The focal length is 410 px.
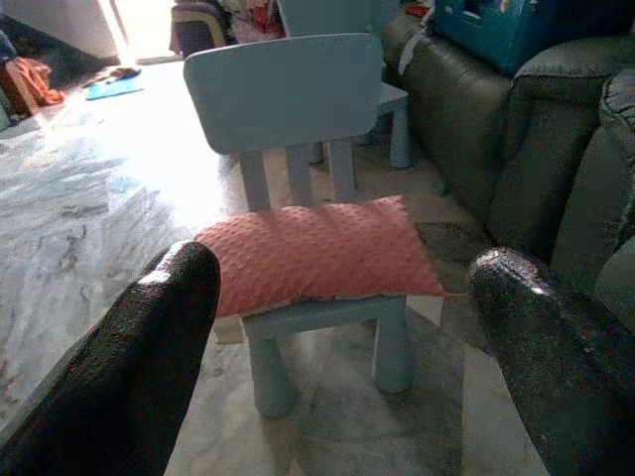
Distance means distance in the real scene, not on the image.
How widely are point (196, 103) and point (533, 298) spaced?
2.471 feet

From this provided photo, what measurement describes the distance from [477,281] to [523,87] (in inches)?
36.14

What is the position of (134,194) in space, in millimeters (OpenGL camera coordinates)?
(-746, 160, -1602)

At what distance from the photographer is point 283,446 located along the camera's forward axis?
0.82 meters

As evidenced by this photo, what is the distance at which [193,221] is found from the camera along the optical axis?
1.43 metres

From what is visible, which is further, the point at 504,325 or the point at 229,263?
the point at 229,263

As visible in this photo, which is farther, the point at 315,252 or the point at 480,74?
the point at 480,74

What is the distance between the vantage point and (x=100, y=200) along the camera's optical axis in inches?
62.33

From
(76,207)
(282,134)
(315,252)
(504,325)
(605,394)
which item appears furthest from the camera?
(76,207)

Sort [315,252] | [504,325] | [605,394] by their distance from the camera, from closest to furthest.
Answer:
[605,394]
[504,325]
[315,252]

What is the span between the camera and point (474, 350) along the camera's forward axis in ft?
3.11

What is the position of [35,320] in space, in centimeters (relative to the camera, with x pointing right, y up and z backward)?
(-80.6, -24.3, -112.7)

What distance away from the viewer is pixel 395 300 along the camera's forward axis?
70.2cm

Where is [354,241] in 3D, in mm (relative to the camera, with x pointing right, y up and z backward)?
(58, -11, -688)

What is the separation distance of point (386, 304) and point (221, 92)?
0.48 m

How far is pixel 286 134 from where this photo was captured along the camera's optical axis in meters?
0.79

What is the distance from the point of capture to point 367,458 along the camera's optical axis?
794 millimetres

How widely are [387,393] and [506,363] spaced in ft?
2.85

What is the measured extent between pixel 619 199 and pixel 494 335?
0.69m

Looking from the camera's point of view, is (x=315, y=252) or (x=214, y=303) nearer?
(x=214, y=303)

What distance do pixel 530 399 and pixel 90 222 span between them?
65.30 inches

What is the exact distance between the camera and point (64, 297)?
119.1 centimetres

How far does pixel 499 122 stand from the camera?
95.9 cm
